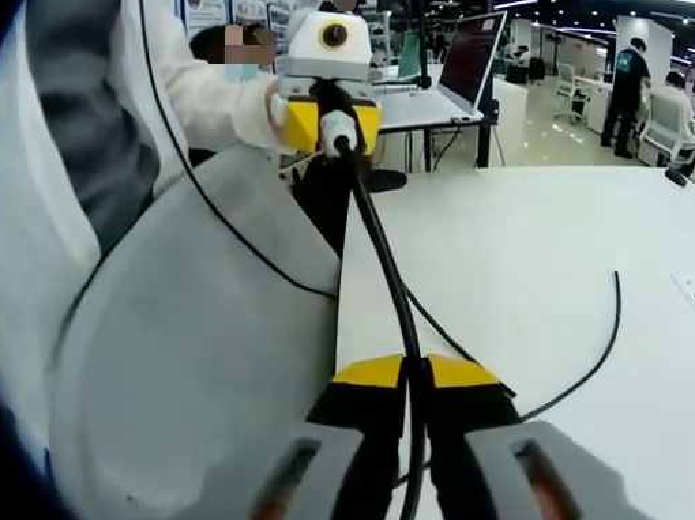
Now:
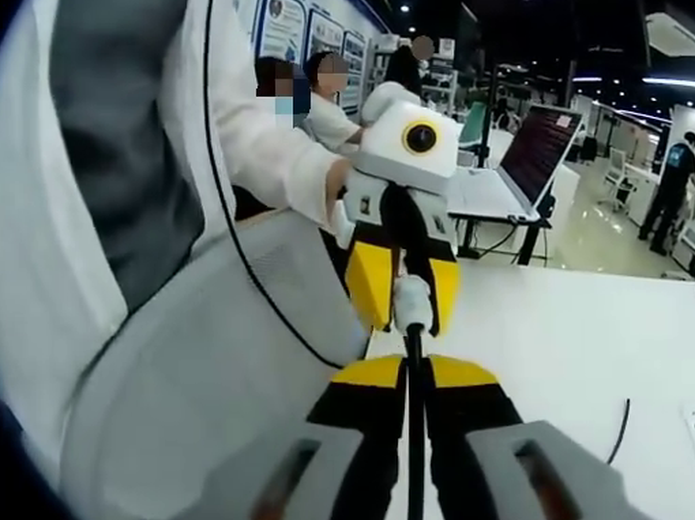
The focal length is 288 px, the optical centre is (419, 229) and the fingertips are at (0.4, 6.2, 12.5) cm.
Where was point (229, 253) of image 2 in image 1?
[187, 188]
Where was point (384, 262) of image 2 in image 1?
[308, 113]
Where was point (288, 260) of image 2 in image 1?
[245, 188]
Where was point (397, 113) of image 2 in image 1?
[311, 22]
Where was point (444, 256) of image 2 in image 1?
[367, 105]
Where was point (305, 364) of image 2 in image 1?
[280, 289]
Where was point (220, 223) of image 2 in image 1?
[175, 164]
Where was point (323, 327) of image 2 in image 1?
[291, 251]
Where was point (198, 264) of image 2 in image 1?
[160, 202]
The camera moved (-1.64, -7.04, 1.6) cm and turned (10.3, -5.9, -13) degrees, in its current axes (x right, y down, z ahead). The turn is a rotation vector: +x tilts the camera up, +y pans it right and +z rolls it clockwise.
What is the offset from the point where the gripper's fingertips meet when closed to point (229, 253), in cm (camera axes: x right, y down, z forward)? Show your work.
In image 1: (187, 188)
Lens distortion: too large to triangulate
Depth ≈ 23.3 cm
Right of the camera ≈ -18.2 cm
Down from the camera ≈ 2.3 cm
Offset = (right, down, depth) - fingertips = (-18.2, 2.3, 23.3) - (0.4, 6.2, 12.5) = (-18.6, -3.9, 10.8) cm
Would the fingertips close on that exact spot? no
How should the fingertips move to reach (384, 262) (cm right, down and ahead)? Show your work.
In image 1: (308, 113)
Lens distortion: too large to triangulate
Depth ≈ 15.2 cm
Right of the camera = (x - centre x) × depth / focal length = (384 - 419) × 15.2 / 288 = -1.8 cm
Down from the camera = (y - centre y) × depth / focal length = (262 - 229) × 15.2 / 288 = 1.7 cm
Offset = (right, down, depth) - fingertips = (-1.8, 1.7, 15.2) - (0.4, 6.2, 12.5) = (-2.2, -4.5, 2.7) cm
Would the fingertips close on that exact spot? no
